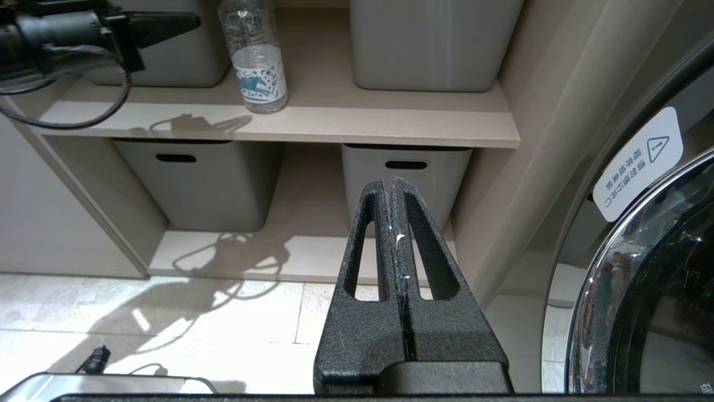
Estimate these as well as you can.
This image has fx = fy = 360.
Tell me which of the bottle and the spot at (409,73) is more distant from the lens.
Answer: the spot at (409,73)
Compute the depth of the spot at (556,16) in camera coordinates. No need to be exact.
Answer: 43 centimeters
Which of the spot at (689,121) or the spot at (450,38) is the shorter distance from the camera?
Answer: the spot at (689,121)
